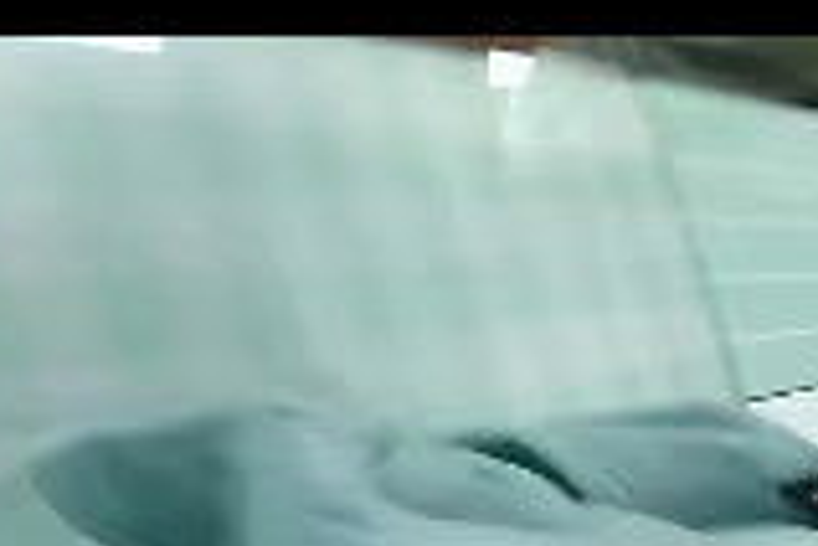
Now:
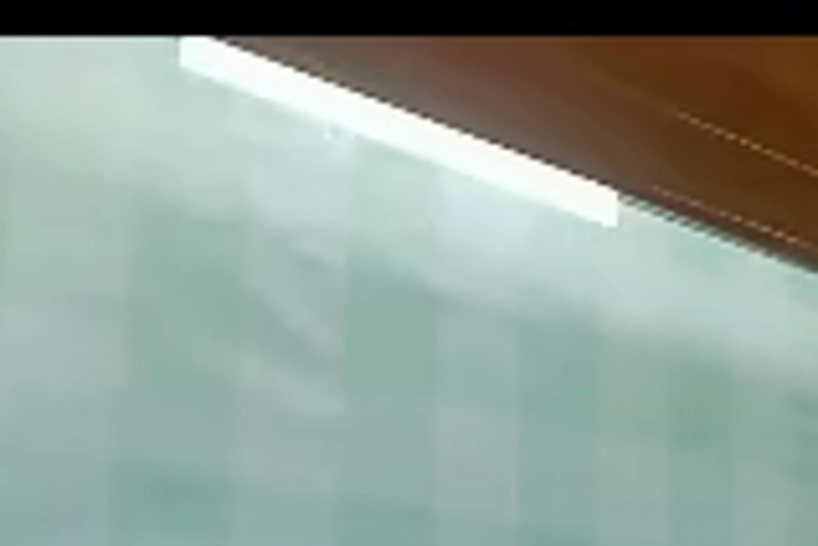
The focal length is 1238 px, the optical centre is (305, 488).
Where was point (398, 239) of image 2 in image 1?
out of view
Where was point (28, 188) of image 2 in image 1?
out of view
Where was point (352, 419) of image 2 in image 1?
out of view
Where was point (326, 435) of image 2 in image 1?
out of view
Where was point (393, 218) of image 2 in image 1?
out of view
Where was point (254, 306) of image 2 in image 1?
out of view
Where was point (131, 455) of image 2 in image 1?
out of view
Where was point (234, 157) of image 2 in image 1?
out of view
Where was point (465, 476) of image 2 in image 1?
out of view
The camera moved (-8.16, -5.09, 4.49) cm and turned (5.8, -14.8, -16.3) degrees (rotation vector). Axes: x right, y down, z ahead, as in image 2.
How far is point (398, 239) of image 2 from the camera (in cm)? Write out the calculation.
Same point in image 1: out of view, so can't triangulate
Depth ≈ 42.4 cm
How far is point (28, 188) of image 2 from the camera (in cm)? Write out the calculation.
Same point in image 1: out of view, so can't triangulate
Depth ≈ 35.3 cm
